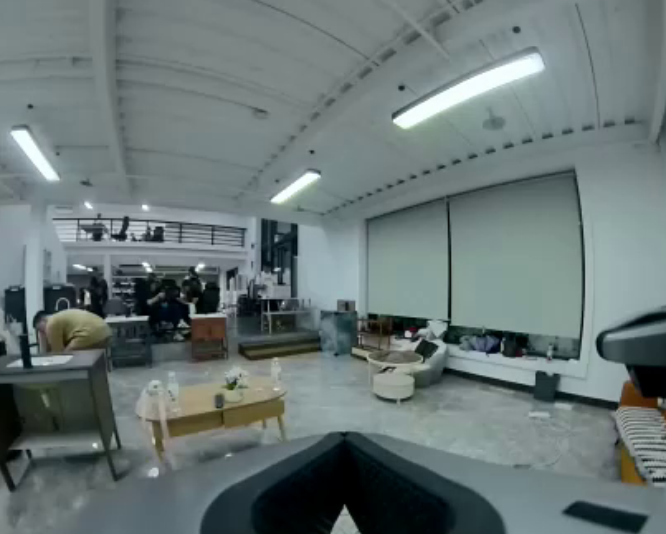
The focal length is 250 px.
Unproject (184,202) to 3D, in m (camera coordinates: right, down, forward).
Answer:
(-2.547, -1.183, 4.008)

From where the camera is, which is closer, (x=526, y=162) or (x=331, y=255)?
(x=526, y=162)

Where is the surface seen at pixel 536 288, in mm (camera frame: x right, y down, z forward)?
(2515, 173, 2575)

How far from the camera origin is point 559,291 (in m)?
2.357

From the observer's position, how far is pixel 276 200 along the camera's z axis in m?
3.754

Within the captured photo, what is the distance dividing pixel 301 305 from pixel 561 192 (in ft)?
18.185

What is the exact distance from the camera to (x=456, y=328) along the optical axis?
11.043 feet

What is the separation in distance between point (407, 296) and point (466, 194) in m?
1.863

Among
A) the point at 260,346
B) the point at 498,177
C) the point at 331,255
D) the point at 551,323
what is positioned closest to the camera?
the point at 551,323

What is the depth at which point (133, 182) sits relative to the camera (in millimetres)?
3338

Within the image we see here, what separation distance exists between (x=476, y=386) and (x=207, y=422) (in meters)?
2.949

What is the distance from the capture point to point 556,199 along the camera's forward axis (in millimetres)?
2450

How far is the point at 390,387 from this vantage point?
2285 mm

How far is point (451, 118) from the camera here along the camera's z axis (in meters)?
2.295

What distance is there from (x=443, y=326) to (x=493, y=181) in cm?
210.3

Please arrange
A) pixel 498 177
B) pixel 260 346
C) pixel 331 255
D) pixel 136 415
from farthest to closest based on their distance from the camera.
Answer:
pixel 331 255, pixel 260 346, pixel 498 177, pixel 136 415

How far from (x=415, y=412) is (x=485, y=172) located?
3041 millimetres

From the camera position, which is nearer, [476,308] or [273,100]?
[273,100]

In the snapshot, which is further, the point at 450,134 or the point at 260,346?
the point at 260,346

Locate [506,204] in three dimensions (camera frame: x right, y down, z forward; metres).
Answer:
(2.278, -0.913, 2.942)

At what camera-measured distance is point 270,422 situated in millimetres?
1865

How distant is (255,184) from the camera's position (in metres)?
3.917

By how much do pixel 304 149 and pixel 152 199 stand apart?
278.0 cm
